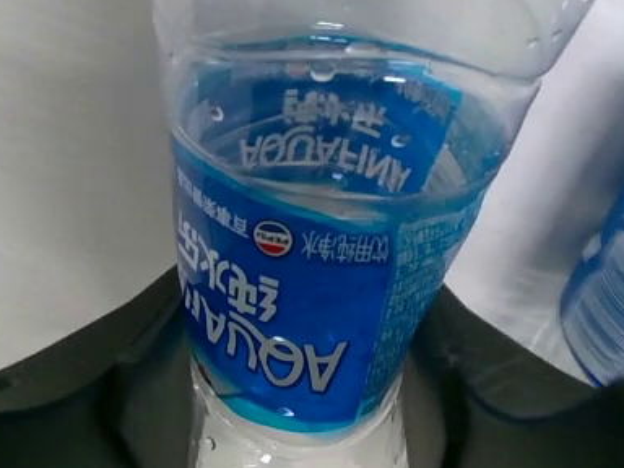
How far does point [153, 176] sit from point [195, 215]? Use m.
I'd say 0.066 metres.
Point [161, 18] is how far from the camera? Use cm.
I'd say 13.0 centimetres.
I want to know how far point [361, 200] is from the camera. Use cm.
8.9 centimetres, roughly.
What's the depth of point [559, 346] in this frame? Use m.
0.210 metres from the camera.
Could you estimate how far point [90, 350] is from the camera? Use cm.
Around 9.0 centimetres.
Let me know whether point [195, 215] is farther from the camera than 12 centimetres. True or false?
false
